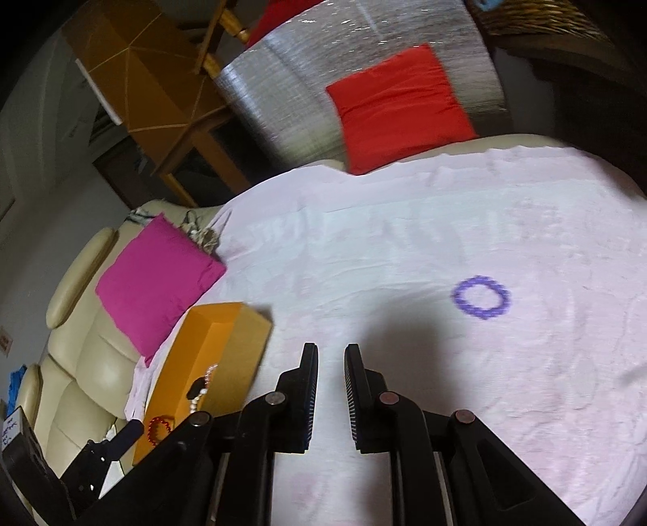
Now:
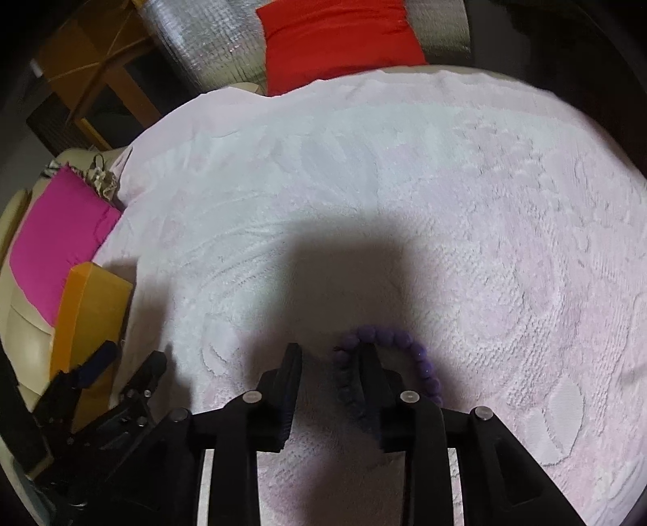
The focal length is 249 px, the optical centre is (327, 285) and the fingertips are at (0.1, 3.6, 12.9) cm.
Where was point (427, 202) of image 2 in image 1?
[492, 266]
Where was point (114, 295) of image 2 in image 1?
[258, 330]
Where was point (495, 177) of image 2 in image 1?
[532, 243]
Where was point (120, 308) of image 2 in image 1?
[261, 341]
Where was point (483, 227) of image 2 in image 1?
[524, 277]
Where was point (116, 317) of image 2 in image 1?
[257, 348]
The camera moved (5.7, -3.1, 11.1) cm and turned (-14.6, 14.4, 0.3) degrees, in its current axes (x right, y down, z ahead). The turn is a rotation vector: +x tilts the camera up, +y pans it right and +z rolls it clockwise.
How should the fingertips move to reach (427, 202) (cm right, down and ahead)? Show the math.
Match in image 1: (492, 266)
Lens distortion: too large to triangulate
Depth by eye ≈ 15.2 cm
Right of the camera ≈ 6.8 cm
Down from the camera ≈ -5.6 cm
Offset = (right, down, depth) − fingertips = (6.8, -5.6, 15.2) − (0.1, 3.6, 12.9) = (6.7, -9.2, 2.3) cm
Would closing now pinch that exact spot? no
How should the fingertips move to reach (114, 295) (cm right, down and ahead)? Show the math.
Match in image 1: (258, 330)
Lens distortion: too large to triangulate
Depth by eye ≈ 20.1 cm
Right of the camera ≈ -23.7 cm
Down from the camera ≈ 1.1 cm
Offset = (right, down, depth) − fingertips = (-23.7, 1.1, 20.1) − (0.1, 3.6, 12.9) = (-23.8, -2.5, 7.2) cm
Would closing now pinch that exact spot? no
